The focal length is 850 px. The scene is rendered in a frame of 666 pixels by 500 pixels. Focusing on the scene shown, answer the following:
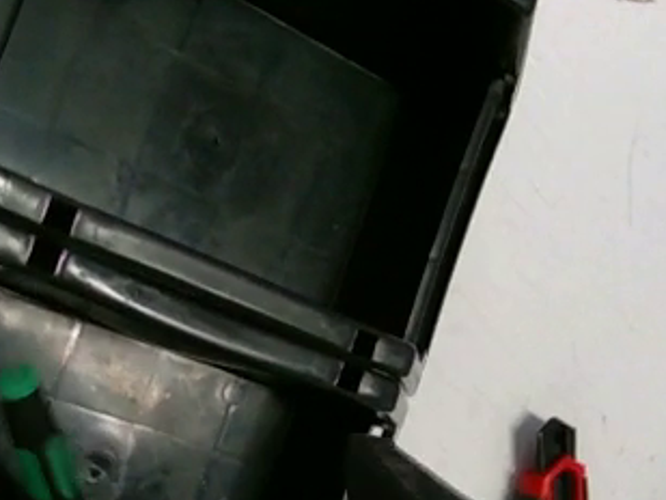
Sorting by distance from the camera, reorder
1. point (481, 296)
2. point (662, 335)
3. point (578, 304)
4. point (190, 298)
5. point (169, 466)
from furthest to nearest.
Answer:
point (662, 335), point (578, 304), point (481, 296), point (169, 466), point (190, 298)

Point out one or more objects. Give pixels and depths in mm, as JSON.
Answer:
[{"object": "green-and-black screwdriver", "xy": [48, 481], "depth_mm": 216}]

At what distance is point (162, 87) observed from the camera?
28.5 cm

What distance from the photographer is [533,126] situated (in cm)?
36.9

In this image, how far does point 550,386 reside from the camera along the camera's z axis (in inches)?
14.69

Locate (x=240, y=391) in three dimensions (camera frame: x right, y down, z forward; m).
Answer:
(-0.033, 0.050, 0.298)

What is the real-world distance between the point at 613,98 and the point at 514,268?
88 millimetres

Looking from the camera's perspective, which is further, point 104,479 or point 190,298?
point 104,479

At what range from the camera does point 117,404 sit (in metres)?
0.275

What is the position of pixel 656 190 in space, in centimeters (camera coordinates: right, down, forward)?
(14.0, -2.4, 40.4)

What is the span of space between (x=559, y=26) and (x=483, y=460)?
0.179m

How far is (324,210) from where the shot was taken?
314 millimetres

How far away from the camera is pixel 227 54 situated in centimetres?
29.7

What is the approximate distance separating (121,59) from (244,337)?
0.114 metres

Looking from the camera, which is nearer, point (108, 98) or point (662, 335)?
point (108, 98)

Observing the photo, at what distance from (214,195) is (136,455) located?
0.307ft

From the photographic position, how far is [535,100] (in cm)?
36.9

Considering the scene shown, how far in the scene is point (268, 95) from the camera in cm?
30.4
